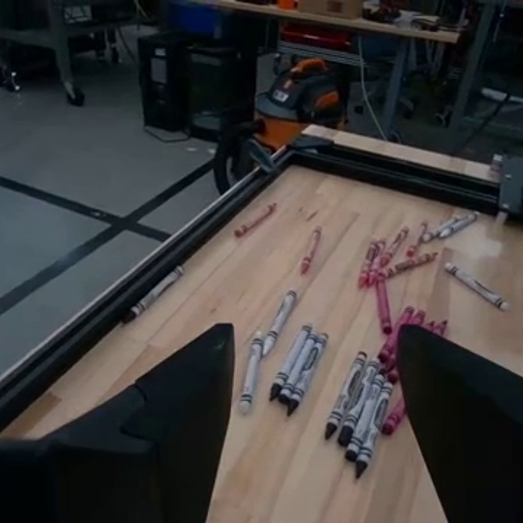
Operator: Would the grey crayon at x=289, y=298 remain out ahead of the end effector after it moves 28 inches forward? Write 1 for yes and 0 for no.
Robot: 0
Operator: Is the gripper lined up with the grey crayon at x=289, y=298 to within 2 inches? Write 1 for yes and 0 for no.
Robot: 0
